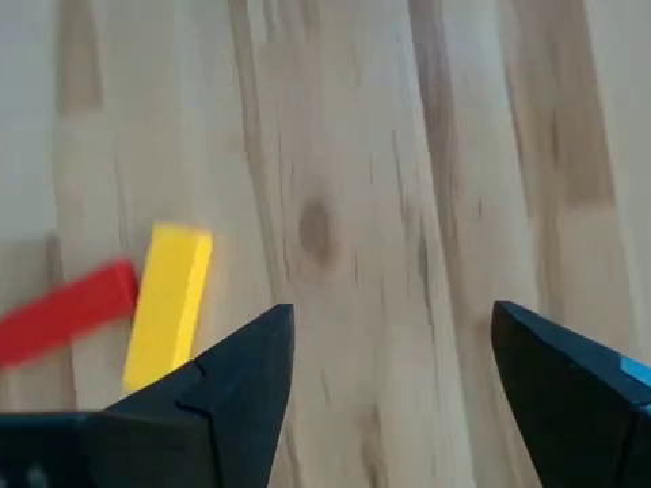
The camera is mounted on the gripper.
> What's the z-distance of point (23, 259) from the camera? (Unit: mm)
272 mm
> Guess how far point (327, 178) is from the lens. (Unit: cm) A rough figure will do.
24 cm
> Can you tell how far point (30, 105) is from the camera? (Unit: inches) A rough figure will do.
11 in
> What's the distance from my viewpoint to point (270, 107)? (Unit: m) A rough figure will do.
0.24 m
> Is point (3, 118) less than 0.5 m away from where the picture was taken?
yes
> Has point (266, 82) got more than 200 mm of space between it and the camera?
yes
